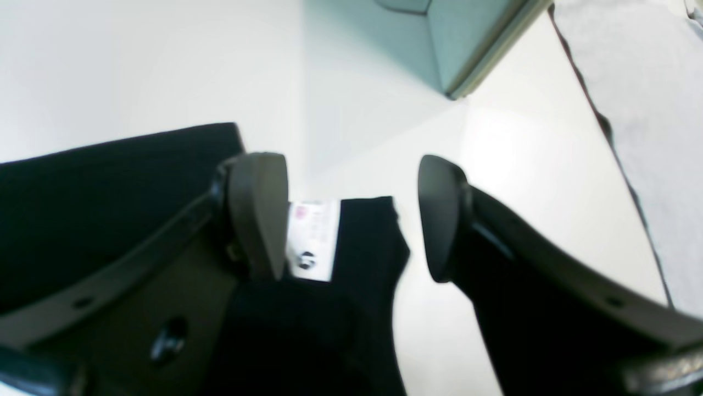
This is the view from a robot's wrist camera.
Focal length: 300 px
Say the depth of point <12, 254>.
0.142 meters.
At which pixel can you see a white care label, and how far away, in m? Don't guess: give can't see it if it isn't shown.
<313, 241>, 0.203 meters
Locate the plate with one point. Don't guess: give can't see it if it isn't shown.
can't see it
